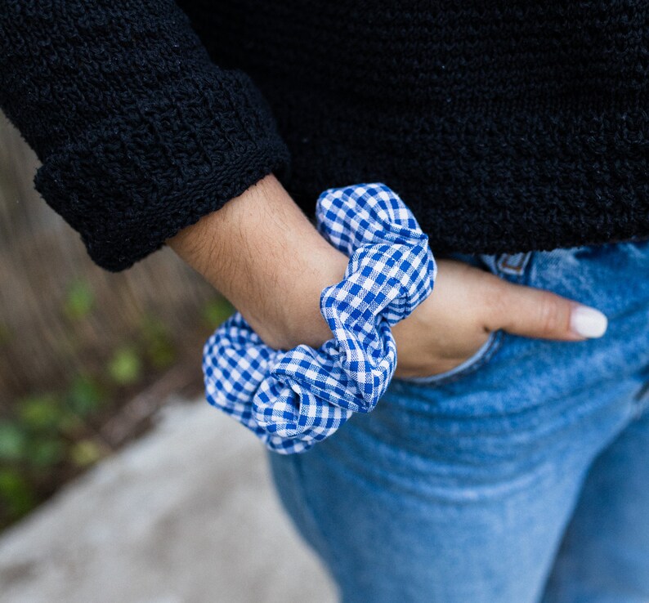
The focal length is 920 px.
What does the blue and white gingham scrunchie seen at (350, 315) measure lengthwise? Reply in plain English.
Probably 0.123 m.
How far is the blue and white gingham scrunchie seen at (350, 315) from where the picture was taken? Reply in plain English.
About 0.406 m.
